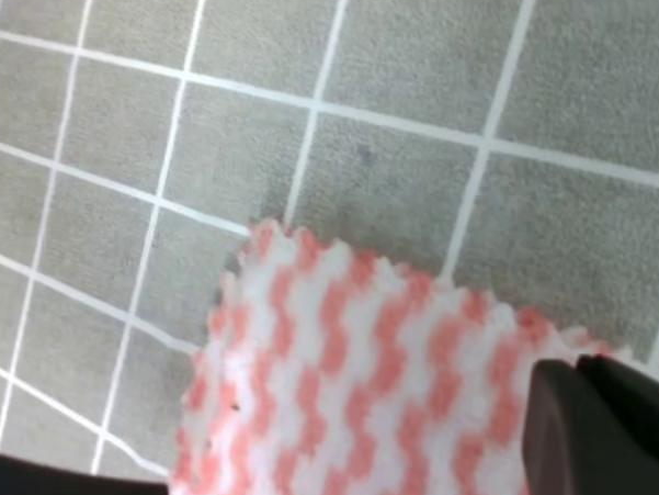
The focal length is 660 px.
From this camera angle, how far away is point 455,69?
156 mm

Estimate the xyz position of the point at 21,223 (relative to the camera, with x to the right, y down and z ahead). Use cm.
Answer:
(-10.7, -0.8, 23.1)

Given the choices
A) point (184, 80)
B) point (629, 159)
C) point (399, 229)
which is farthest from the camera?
point (184, 80)

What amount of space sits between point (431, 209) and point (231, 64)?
0.235 feet

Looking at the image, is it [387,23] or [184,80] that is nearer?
[387,23]

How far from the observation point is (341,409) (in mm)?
167

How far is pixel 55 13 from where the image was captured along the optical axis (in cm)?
22.2

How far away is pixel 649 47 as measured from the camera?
5.41 inches

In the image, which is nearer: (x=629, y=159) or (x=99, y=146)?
(x=629, y=159)

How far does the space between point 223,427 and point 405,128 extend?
3.76 inches

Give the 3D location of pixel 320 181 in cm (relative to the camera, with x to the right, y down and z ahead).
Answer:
(-0.2, -1.7, 17.4)

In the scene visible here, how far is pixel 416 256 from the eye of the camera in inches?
6.33

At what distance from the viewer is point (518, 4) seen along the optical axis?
0.491ft

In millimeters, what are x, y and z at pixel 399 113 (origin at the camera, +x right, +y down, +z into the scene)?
(17, -32, 163)

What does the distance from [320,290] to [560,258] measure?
59mm

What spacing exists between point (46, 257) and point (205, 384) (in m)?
0.08

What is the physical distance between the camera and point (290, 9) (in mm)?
178

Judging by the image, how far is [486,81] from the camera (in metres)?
0.15

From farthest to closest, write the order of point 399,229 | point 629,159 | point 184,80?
point 184,80, point 399,229, point 629,159

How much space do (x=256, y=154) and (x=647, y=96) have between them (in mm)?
96

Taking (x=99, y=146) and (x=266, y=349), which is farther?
(x=99, y=146)

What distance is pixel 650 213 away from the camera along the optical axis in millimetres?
138
